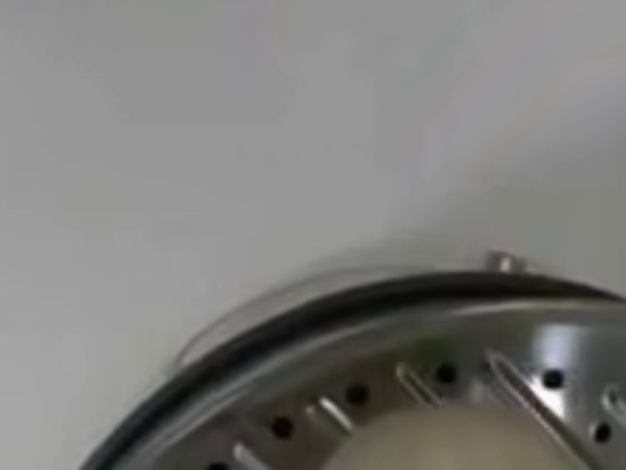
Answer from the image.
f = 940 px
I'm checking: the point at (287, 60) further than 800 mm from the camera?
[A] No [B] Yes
A

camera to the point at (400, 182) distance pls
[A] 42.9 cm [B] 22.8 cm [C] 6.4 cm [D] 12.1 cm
A

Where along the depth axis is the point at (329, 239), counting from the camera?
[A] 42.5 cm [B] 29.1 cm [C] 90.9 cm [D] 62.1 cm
A

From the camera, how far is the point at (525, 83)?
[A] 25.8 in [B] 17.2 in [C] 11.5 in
B

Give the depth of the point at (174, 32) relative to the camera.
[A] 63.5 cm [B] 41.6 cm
B

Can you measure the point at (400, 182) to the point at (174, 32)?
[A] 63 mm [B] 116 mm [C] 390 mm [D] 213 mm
B

